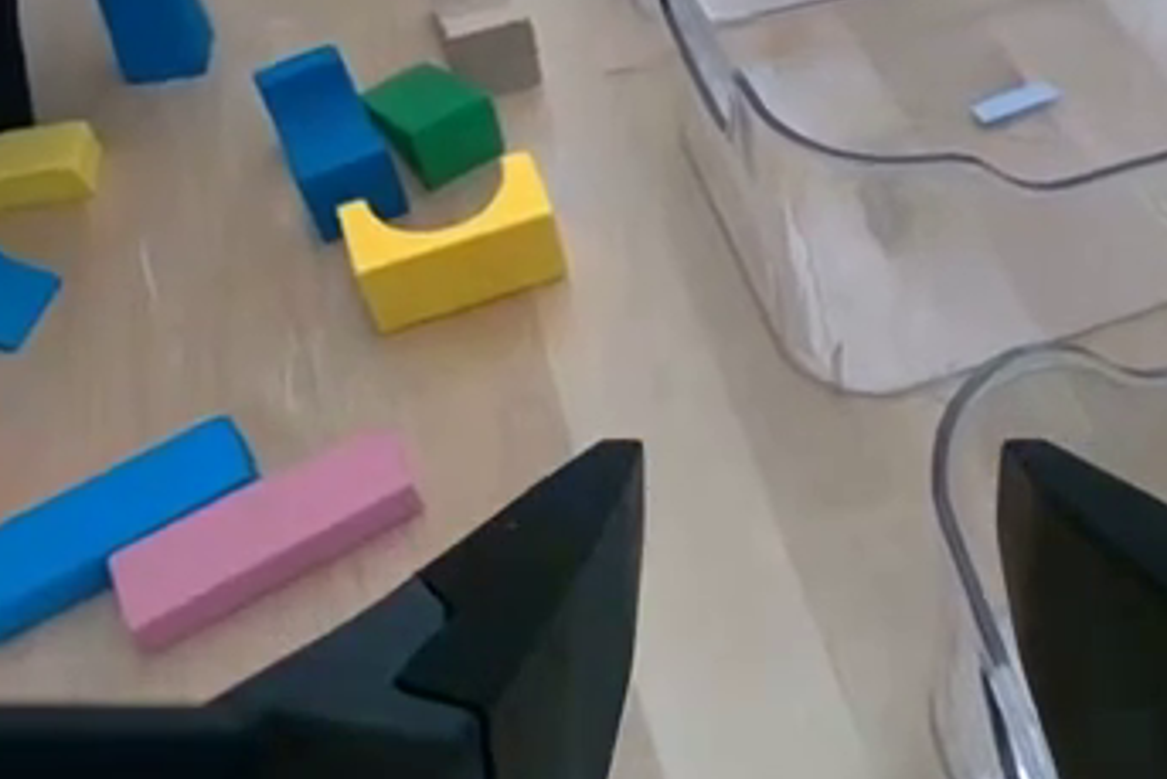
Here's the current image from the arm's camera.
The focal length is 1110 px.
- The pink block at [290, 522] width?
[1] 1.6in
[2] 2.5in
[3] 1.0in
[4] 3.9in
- [3]
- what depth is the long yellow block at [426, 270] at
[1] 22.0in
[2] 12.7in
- [2]
